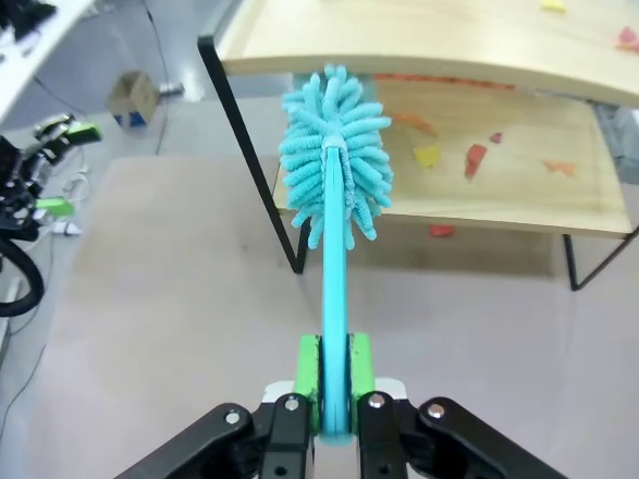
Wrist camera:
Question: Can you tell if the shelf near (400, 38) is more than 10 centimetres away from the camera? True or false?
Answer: true

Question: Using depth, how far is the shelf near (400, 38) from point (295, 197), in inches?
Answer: 5 inches

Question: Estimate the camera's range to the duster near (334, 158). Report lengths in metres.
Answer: 0.19 metres

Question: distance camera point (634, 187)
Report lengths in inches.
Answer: 21 inches

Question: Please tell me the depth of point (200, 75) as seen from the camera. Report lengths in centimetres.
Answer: 212 centimetres

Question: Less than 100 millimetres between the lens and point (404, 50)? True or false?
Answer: false

